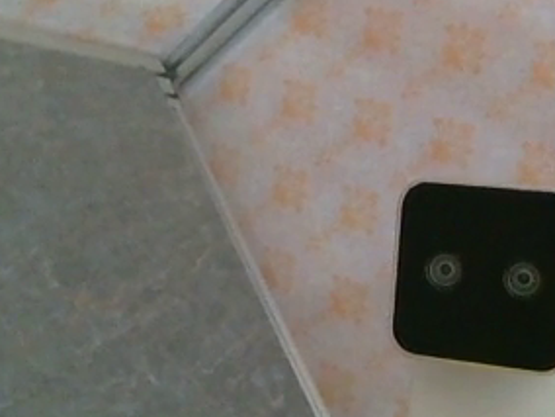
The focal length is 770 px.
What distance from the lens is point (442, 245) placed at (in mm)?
180

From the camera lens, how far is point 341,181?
0.817 meters

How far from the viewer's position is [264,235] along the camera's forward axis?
876 millimetres

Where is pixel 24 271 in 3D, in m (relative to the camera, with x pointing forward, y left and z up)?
(0.591, 0.182, -0.045)

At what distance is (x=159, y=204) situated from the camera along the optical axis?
0.739 meters

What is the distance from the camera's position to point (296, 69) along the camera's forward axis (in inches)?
33.59

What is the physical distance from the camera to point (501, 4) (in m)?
0.708

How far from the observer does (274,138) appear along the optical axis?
2.855 feet

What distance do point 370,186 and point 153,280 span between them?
9.74 inches

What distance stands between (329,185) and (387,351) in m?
0.186

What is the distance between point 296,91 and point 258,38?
0.083 m

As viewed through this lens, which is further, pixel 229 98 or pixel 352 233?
pixel 229 98

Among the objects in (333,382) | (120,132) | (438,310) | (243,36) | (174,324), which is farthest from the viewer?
(243,36)

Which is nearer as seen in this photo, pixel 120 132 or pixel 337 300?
pixel 120 132

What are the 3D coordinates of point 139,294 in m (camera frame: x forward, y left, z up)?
(0.658, 0.111, -0.071)

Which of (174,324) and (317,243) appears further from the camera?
(317,243)

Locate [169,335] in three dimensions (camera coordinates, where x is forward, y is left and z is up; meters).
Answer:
(0.655, 0.087, -0.105)

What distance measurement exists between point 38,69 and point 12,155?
0.115 meters

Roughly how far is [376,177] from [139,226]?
0.800 ft

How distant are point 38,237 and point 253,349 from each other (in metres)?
0.218

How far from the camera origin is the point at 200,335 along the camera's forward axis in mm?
679

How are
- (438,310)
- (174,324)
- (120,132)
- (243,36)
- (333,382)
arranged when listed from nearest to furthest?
1. (438,310)
2. (174,324)
3. (120,132)
4. (333,382)
5. (243,36)

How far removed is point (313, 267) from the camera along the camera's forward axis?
0.837 m
